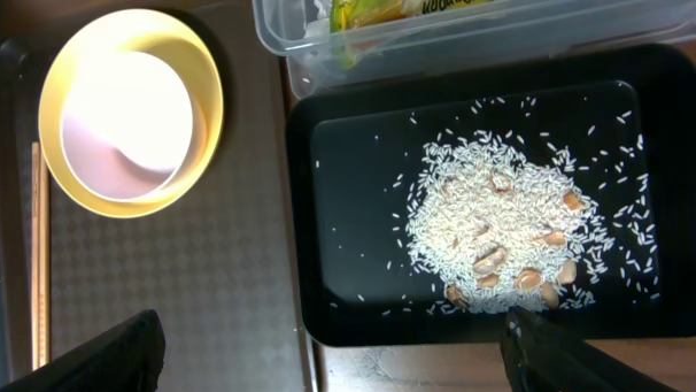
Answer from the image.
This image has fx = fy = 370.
The Euclidean distance from the gripper fingertips to the black tray seen at (639, 78) is 305 mm.
For alignment with the brown serving tray seen at (192, 262), the direction of travel is left.
In the gripper's forward direction, the gap from the tips to the brown serving tray seen at (192, 262) measures 209 mm.
